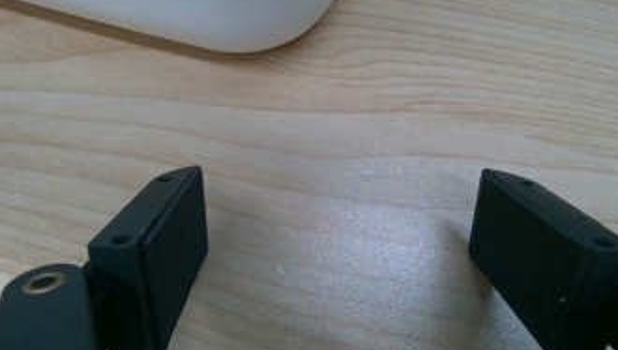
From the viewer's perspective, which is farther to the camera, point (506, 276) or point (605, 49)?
point (605, 49)

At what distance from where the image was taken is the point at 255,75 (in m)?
0.13

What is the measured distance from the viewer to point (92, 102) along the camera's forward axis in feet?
0.41

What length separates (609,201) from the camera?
0.371ft

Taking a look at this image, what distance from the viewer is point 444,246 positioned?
10.6 cm

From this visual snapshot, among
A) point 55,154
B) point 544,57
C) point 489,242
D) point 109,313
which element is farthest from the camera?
point 544,57

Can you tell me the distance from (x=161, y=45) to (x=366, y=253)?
97 mm

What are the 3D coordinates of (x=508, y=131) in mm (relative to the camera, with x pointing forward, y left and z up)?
(124, -61, 13)

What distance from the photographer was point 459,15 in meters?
0.15

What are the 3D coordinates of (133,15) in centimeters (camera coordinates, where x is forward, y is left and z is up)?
(12.3, 5.3, 4.8)

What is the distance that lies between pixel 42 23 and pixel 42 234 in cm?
8.3

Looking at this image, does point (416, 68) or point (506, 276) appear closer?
point (506, 276)

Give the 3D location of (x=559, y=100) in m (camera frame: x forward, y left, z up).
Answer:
(0.130, -0.080, 0.024)

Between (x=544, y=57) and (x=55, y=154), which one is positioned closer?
(x=55, y=154)

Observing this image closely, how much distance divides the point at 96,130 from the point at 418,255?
10.0cm

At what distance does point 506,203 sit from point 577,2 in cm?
11.9

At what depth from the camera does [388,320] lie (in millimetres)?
97

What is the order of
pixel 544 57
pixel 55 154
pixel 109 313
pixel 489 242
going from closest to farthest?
pixel 109 313 → pixel 489 242 → pixel 55 154 → pixel 544 57

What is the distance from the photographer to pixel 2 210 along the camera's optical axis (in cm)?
10.8

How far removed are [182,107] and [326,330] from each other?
0.08 m

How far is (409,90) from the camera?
0.13m

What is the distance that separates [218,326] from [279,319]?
0.58 inches

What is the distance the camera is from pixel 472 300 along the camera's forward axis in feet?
0.33
